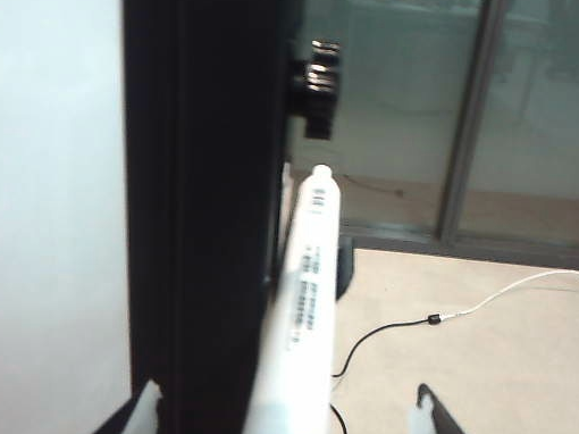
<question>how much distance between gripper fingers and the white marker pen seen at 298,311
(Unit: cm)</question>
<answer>1.9 centimetres.</answer>
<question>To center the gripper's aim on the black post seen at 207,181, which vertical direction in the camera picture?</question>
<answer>Up, in its own frame.</answer>
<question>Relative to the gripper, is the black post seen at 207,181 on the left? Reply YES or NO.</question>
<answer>YES.</answer>
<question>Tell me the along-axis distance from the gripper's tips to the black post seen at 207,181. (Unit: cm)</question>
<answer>Roughly 3.1 centimetres.</answer>
